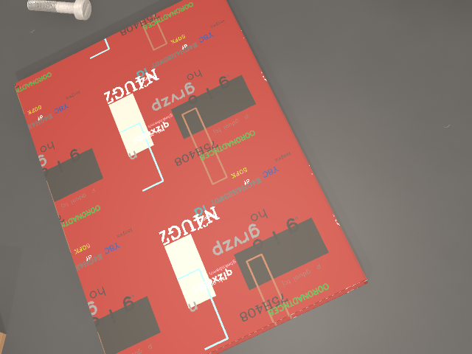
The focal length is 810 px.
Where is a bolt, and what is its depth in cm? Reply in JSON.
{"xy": [63, 7], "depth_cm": 56.9}
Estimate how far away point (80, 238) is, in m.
0.502
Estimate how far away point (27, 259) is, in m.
0.517
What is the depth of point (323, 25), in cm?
53.0
